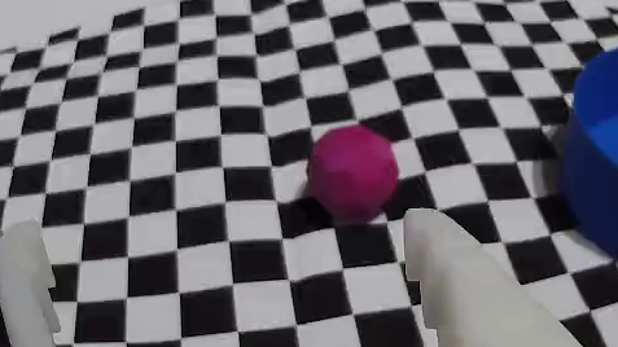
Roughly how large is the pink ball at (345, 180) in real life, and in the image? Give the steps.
Physical size ≈ 3.2 cm
Edges: (326, 208), (377, 135)
Size in the image = sqrt((377 - 326)^2 + (208 - 135)^2) = 89 px
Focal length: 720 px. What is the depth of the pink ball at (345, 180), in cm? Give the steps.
Distance from the camera = focal length * physical size / size in the image = 720 * 3.2 / 89 = 25.9 cm
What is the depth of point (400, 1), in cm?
37.5
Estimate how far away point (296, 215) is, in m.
0.27
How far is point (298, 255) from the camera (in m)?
0.26
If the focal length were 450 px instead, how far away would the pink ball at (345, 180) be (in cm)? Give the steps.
Distance from the camera = focal length * physical size / size in the image = 450 * 3.2 / 89 = 16.2 cm
